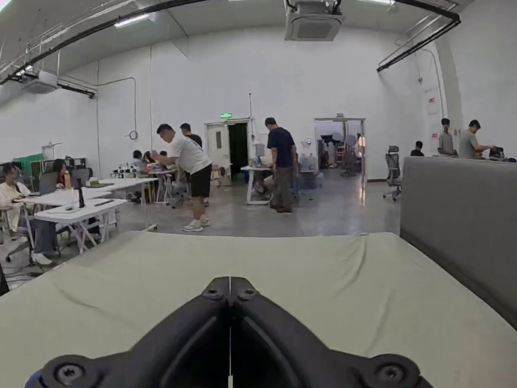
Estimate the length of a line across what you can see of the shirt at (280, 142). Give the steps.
Actual size ≈ 69.5 cm
Edges: (279, 167), (281, 127)
Size in pixels = √((281 - 279)² + (167 - 127)²) = 40 px
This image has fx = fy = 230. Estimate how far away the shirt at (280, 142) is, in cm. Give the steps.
Depth = focal length · actual size / size in pixels = 230 · 69.5 / 40 = 399.6 cm
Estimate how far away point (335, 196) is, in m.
5.062
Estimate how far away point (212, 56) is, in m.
7.093
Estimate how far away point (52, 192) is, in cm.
207.9
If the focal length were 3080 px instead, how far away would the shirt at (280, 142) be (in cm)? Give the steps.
Depth = focal length · actual size / size in pixels = 3080 · 69.5 / 40 = 5351.5 cm
